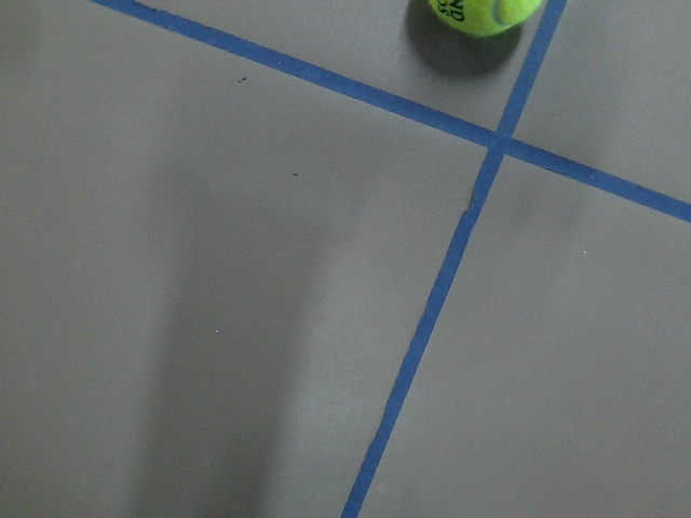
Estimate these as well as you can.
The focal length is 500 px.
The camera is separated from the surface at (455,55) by 11.6 inches.
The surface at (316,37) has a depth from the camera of 11.7 inches.
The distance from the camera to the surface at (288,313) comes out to 12.4 inches.
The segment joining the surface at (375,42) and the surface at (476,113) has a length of 2.9 inches.
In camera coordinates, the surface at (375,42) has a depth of 11.7 inches.
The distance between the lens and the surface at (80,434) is 13.1 inches.
